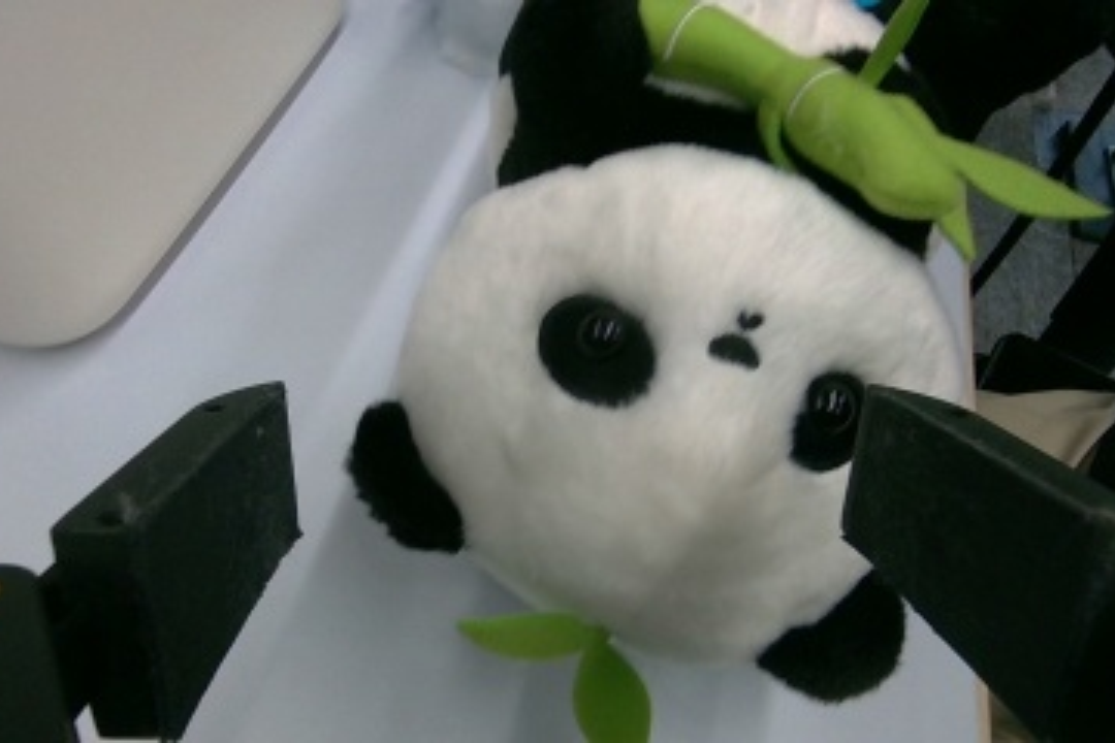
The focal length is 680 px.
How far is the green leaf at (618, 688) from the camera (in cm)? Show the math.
True size ≈ 1.6 cm
Opposite edges: (574, 688), (645, 688)
Size in the image = 645 - 574 = 71 px
Distance = focal length × true size / size in the image = 680 × 1.6 / 71 = 15.3 cm
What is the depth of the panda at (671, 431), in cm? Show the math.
True size ≈ 10.4 cm
Opposite edges: (596, 624), (773, 169)
Size in the image = √((773 - 596)² + (624 - 169)²) = 488 px
Distance = focal length × true size / size in the image = 680 × 10.4 / 488 = 14.5 cm
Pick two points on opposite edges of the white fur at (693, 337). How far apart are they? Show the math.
True size ≈ 10.4 cm
Opposite edges: (548, 604), (782, 174)
Size in the image = √((782 - 548)² + (604 - 174)²) = 490 px
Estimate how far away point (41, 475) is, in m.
0.23
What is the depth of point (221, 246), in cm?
27.9
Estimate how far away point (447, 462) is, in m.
0.15
